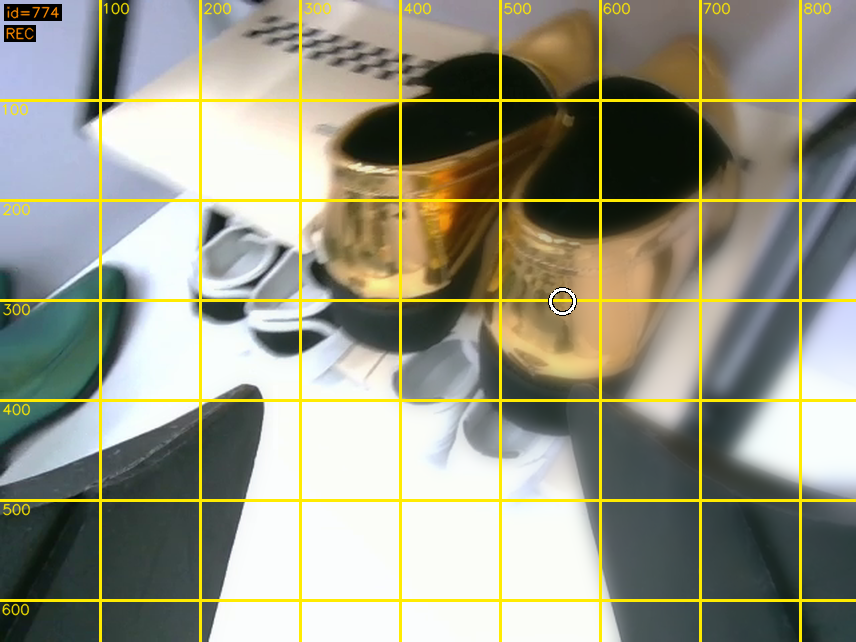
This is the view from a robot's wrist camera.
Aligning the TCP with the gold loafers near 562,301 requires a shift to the right.
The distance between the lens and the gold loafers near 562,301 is 8 in.
